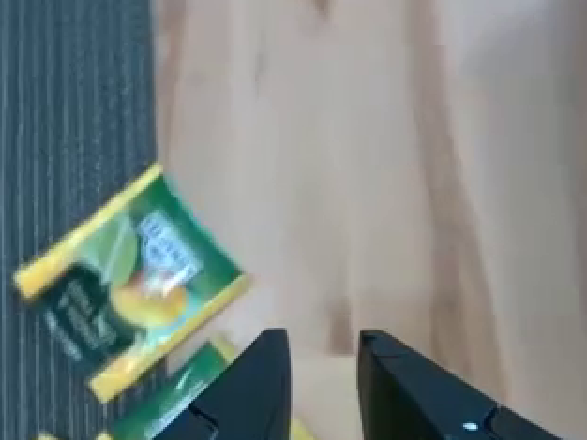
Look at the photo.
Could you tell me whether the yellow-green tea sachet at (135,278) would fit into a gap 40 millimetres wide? no
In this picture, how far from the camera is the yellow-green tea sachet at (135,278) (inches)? Close to 9.6 inches.
